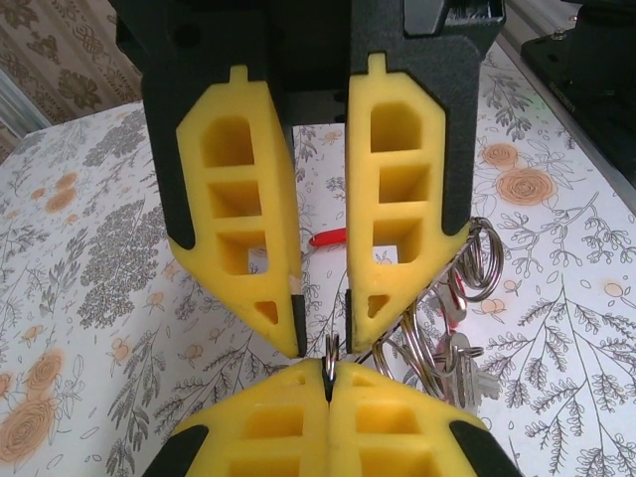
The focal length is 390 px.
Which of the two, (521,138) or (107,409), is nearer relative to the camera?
(107,409)

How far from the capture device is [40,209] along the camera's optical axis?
46.2cm

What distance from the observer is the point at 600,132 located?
29.1cm

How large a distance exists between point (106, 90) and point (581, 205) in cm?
69.7

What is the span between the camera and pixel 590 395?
0.193 m

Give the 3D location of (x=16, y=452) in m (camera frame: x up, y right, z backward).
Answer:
(-0.144, -0.205, -0.259)

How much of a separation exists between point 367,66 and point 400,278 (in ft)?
0.147

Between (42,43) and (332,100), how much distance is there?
0.679 meters

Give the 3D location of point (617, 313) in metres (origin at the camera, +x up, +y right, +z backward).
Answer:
(-0.042, 0.166, -0.214)

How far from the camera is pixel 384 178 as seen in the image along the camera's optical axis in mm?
85

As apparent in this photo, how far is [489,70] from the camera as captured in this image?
396mm

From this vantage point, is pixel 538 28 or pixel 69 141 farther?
pixel 69 141

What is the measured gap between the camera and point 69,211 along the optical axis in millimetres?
440

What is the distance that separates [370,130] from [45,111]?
790mm

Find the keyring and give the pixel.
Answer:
(330, 349)

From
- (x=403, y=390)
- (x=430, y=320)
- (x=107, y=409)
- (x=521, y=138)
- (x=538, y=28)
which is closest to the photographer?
(x=403, y=390)

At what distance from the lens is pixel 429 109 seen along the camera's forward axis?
0.259ft

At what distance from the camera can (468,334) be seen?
0.229m
